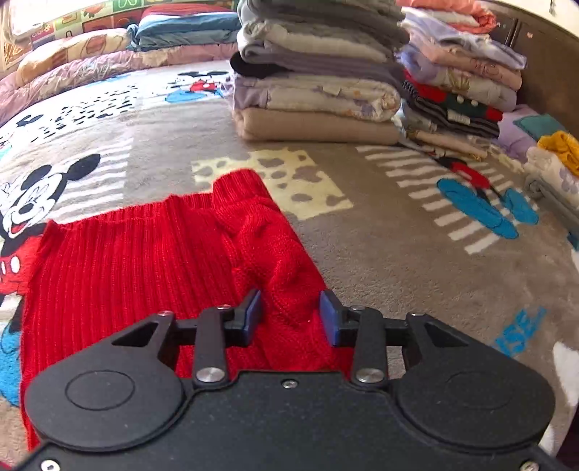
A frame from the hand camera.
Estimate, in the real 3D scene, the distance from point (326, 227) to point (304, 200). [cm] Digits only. 4.1
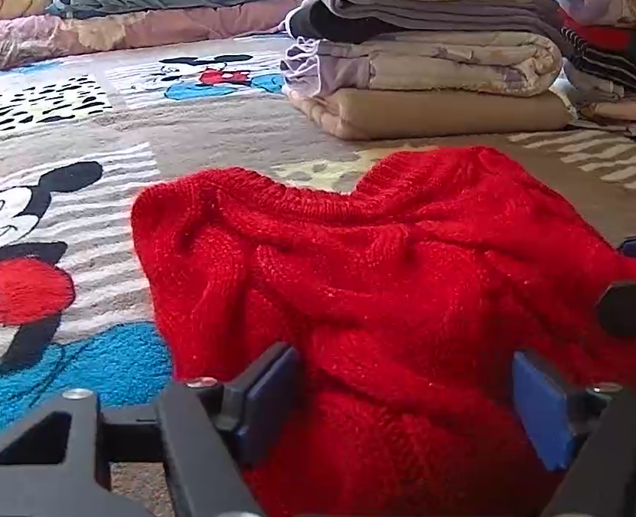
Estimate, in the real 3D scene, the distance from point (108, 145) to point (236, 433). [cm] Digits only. 44.4
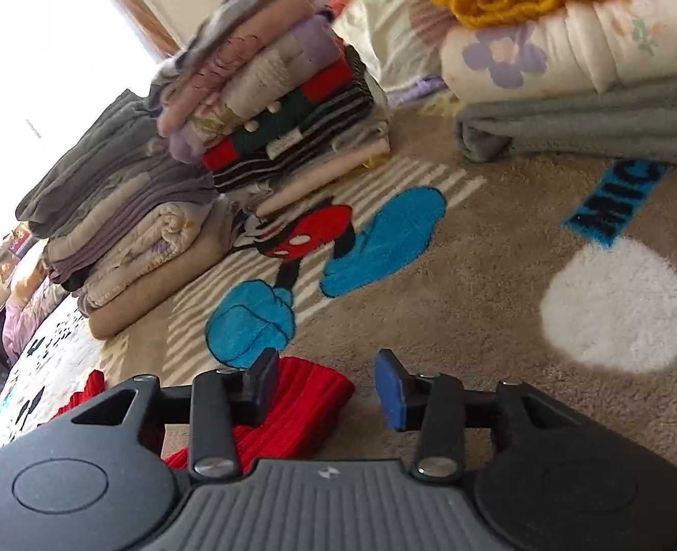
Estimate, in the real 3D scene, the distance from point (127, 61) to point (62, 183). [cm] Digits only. 156.2
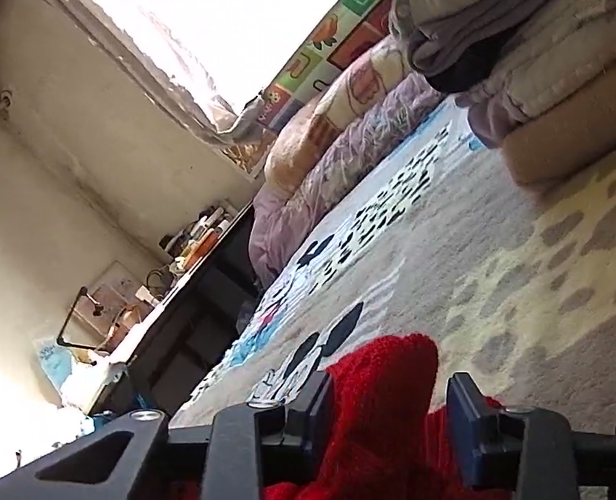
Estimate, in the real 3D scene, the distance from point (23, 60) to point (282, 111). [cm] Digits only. 140.3
